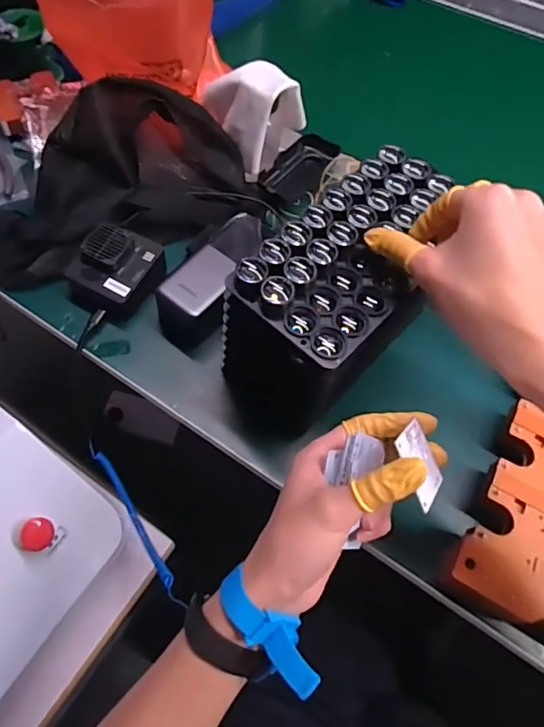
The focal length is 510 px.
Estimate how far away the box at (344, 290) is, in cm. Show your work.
Endpoints: (449, 177), (235, 403)
Actual span ≈ 26.9 cm
Apparent span = √((449 - 235)² + (403 - 177)²) = 311 px
Distance from the camera = focal length · actual span / apparent span = 510 · 26.9 / 311 = 44.1 cm
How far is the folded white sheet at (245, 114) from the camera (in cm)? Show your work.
Endpoints: (214, 80), (269, 169)
Actual span ≈ 11.6 cm
Apparent span = √((269 - 214)² + (169 - 80)²) = 105 px
Distance from the camera = focal length · actual span / apparent span = 510 · 11.6 / 105 = 56.3 cm
